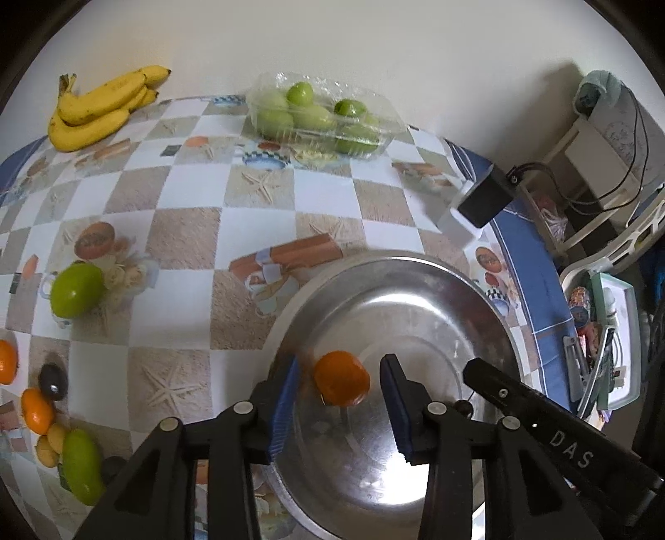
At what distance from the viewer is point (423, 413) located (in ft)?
0.244

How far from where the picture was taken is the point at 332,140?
0.254 meters

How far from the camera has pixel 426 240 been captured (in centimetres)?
25.9

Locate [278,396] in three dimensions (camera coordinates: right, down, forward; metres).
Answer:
(-0.021, 0.038, 0.085)

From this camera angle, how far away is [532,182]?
45.1 centimetres

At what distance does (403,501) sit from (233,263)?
229 millimetres

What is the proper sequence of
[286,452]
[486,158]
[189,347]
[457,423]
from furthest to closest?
1. [486,158]
2. [189,347]
3. [286,452]
4. [457,423]

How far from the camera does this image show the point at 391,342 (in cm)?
19.5

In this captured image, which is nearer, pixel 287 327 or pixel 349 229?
pixel 287 327

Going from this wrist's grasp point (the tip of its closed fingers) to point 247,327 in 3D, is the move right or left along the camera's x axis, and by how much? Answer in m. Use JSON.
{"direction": "left", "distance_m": 0.062}

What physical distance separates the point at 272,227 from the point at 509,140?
555mm

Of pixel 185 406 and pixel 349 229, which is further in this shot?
pixel 349 229

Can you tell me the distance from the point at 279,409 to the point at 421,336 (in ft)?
0.510

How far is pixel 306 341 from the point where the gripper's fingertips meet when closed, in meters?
0.042

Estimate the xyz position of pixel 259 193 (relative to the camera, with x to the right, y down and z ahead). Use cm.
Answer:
(-7.1, -9.1, 21.5)

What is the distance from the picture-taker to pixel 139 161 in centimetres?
18.9

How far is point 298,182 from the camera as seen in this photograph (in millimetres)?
235

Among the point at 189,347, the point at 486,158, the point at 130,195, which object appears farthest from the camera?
the point at 486,158

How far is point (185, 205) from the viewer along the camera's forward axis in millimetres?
187

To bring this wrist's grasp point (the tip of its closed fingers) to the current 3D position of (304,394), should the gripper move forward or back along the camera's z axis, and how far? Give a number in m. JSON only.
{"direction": "forward", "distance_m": 0.030}

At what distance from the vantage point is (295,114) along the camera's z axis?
22.1 centimetres

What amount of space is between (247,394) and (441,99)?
0.510 m

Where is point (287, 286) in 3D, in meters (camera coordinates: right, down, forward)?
(-0.037, -0.005, 0.189)

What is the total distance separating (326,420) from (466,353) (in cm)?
14.2

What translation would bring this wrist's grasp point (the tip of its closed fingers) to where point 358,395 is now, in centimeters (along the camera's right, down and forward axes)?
(1.3, 2.7, 1.2)

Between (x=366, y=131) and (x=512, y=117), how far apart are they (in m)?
0.392

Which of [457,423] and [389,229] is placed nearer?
[457,423]
